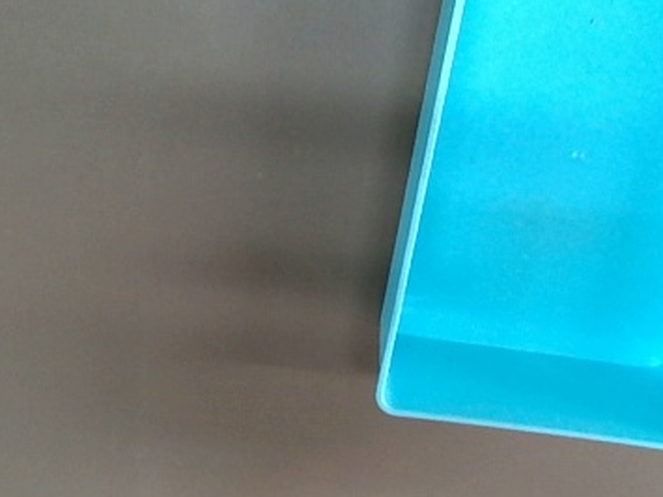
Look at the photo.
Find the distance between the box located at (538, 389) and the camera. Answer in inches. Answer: It's roughly 19.8 in from the lens.
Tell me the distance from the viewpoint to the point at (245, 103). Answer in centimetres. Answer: 49.2 cm, roughly.
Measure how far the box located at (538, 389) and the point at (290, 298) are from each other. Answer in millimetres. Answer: Roughly 188 mm.
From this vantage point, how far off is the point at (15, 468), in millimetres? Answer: It's about 586 mm away.
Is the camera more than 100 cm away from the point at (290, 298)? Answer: no
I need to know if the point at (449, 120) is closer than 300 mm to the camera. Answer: no
